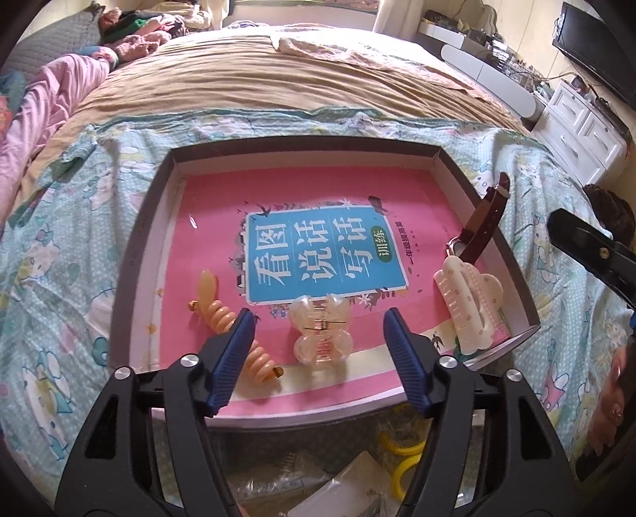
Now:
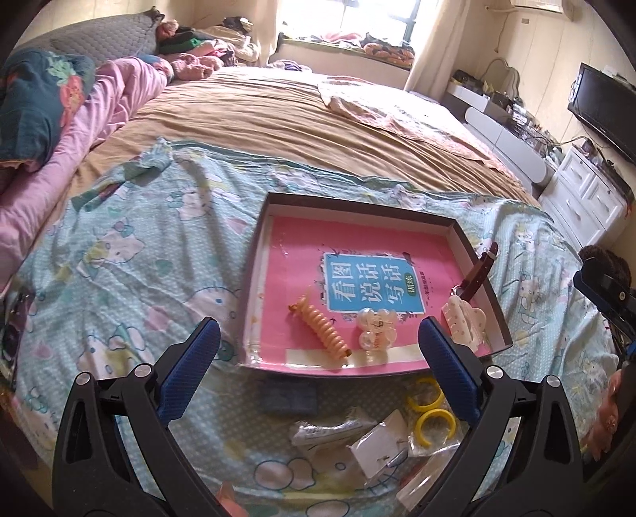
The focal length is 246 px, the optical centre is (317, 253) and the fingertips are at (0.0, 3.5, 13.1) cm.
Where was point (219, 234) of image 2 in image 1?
[118, 217]
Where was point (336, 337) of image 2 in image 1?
[253, 351]
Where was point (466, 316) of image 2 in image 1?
[472, 289]
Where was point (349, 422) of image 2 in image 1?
[284, 479]
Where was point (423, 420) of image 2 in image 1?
[405, 470]
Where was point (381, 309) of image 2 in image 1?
[329, 294]
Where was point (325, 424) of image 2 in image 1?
[247, 481]
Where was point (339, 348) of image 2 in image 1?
[258, 369]
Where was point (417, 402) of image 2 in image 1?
[398, 442]
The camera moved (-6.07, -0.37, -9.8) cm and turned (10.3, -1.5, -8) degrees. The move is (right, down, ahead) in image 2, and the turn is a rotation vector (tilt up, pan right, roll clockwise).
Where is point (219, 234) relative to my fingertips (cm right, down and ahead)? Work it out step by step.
Same point in image 1: (118, 217)
Lens distortion: too large to triangulate
Depth ≈ 28.5 cm
Right of the camera ≈ -12.1 cm
Down from the camera ≈ -2.5 cm
From the fingertips = (right, down, depth) − fingertips = (-12.1, -2.5, 28.5) − (0.0, 3.5, 13.1) = (-12.1, -6.0, 15.4) cm
Between the fingers? no
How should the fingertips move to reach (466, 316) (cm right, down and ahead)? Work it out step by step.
Same point in image 1: (472, 289)
Lens distortion: too large to triangulate
Depth ≈ 24.3 cm
Right of the camera ≈ 17.4 cm
Down from the camera ≈ 7.4 cm
From the fingertips = (right, down, depth) − fingertips = (17.4, 7.4, 24.3) − (0.0, 3.5, 13.1) = (17.4, 3.9, 11.2) cm
Between the fingers? no
